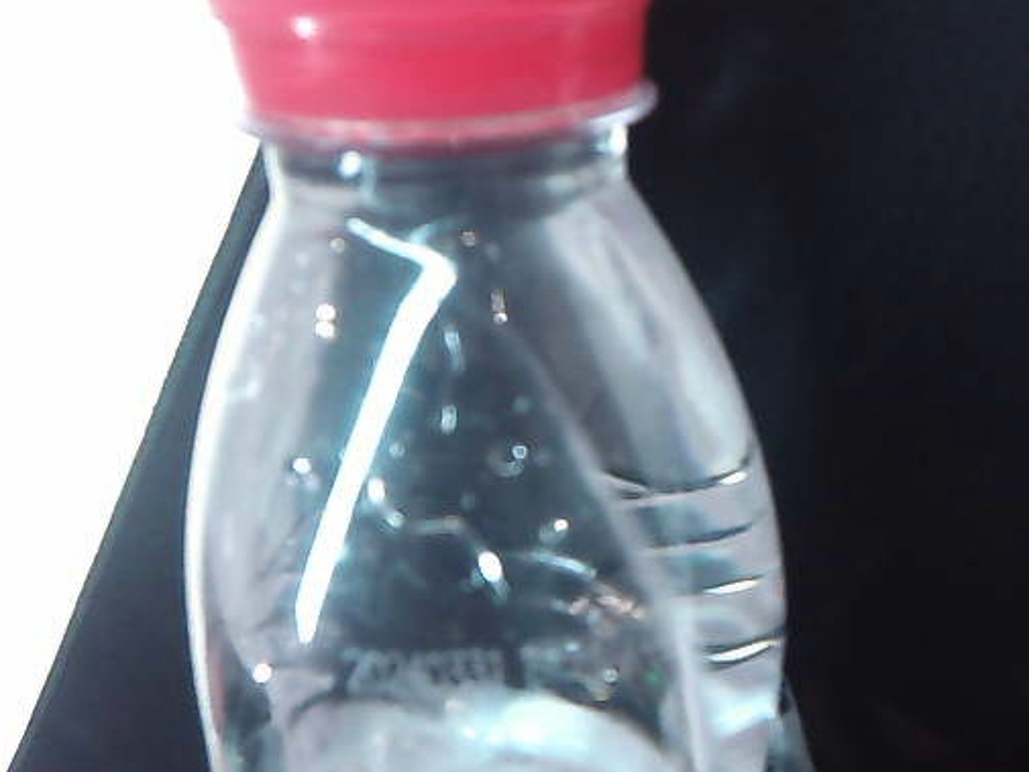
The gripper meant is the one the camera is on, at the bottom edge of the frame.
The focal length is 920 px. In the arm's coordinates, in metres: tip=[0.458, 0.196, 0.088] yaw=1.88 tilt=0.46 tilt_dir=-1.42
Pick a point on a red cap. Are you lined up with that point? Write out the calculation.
Red cap: pixel (369, 9)
Going straight down, the gripper lands at: (658, 547)
Error right in the image ≈ -0.038 m
Error up in the image ≈ 0.066 m
Image right, in the arm's axes = (cos(yaw), sin(yaw)) = (cos(1.88), sin(1.88)) = (-0.304, 0.953)
Image up, in the arm's axes = (-sin(yaw), cos(yaw)) = (-0.953, -0.304)
Move = error right · image right + error up · image up = -0.038 · (-0.304, 0.953) + 0.066 · (-0.953, -0.304) = (-0.051, -0.056) m
Goal = tip + move = (0.458, 0.196) + (-0.051, -0.056) = (0.407, 0.140) m
Length of the move = √((-0.051)² + (-0.056)²) = 0.076 m
Lined up (within 0.02 m)? 0.076 ≥ 0.02, so no
